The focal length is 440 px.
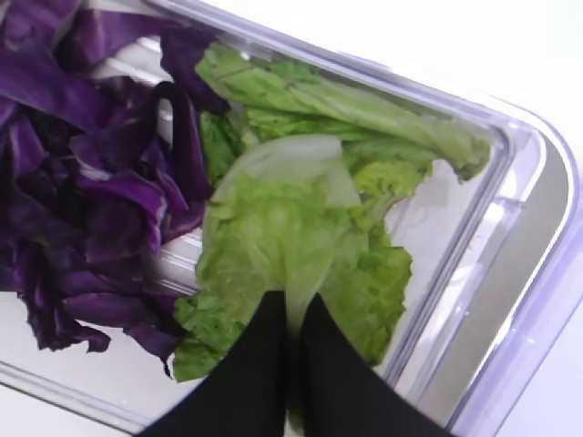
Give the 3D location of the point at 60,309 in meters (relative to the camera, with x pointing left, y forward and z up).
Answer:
(0.086, 0.165, -0.038)

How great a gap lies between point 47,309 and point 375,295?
0.381 feet

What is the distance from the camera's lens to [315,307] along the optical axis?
106 millimetres

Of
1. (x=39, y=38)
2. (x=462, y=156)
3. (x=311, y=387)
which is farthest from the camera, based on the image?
(x=39, y=38)

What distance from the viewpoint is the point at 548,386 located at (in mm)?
188

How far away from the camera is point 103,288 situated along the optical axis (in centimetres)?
17.0

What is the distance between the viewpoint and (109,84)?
151 mm

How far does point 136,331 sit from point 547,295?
0.161m

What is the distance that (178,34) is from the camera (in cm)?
15.0

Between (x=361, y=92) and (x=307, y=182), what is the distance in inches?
1.15

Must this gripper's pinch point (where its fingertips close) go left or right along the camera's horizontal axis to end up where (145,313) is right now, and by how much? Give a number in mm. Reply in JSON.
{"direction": "left", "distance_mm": 57}

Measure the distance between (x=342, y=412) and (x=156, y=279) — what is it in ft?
0.440

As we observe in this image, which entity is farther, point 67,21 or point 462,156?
point 67,21

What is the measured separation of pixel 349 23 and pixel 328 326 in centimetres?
10.9

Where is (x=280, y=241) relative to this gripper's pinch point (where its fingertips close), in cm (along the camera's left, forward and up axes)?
(0.4, 0.4, 2.3)

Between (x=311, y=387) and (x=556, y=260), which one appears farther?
(x=556, y=260)

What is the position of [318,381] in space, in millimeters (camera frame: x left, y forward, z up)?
(-4, 76, -30)

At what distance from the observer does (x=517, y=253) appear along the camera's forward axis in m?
0.161

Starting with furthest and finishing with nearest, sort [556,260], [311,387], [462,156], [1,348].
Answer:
[1,348], [556,260], [462,156], [311,387]

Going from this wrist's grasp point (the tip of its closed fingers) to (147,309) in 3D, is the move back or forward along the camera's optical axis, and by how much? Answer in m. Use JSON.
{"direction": "forward", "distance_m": 0.054}

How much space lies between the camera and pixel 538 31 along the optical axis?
0.499 ft

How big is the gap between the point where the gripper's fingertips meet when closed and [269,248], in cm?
2.2

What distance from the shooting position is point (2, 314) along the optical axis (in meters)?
0.202

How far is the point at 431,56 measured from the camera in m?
0.157

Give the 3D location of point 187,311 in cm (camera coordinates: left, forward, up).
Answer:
(4.2, 17.6, -4.2)

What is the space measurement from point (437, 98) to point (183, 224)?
4.16 inches

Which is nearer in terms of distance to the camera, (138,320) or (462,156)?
(462,156)
